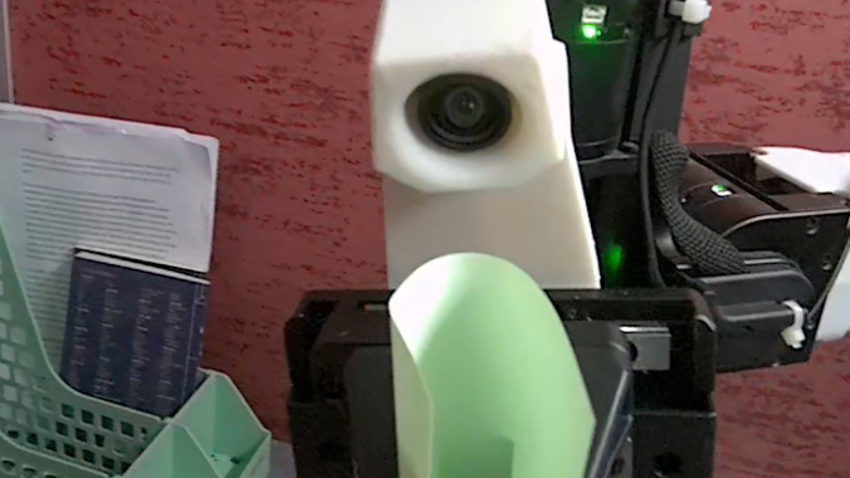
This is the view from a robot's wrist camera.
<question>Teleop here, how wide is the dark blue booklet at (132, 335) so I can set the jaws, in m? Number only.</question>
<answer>0.130</answer>
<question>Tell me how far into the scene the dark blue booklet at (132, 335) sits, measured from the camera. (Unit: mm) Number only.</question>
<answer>780</answer>
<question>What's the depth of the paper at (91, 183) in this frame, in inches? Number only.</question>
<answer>30.8</answer>
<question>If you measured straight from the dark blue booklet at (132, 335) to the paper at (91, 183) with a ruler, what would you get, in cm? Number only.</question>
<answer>13.7</answer>
